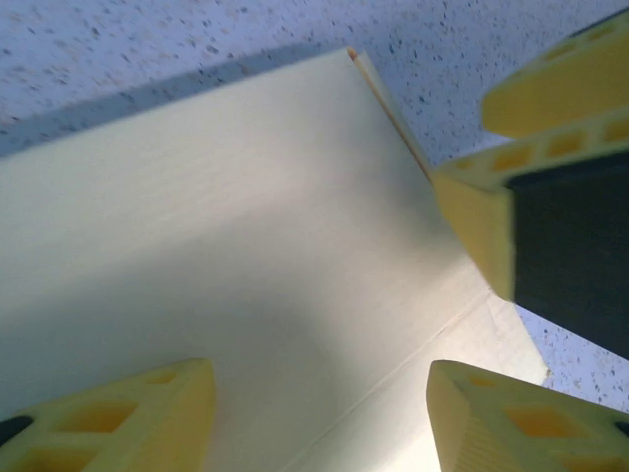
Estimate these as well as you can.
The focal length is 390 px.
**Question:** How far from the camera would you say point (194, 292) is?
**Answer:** 10.2 cm

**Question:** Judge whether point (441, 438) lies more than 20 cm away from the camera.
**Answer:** no

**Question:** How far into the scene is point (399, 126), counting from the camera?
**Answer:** 14.4 cm

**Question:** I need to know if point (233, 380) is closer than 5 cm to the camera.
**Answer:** no

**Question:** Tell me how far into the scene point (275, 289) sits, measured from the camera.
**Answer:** 10.9 cm

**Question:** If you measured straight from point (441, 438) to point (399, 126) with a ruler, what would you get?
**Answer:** 10.4 cm

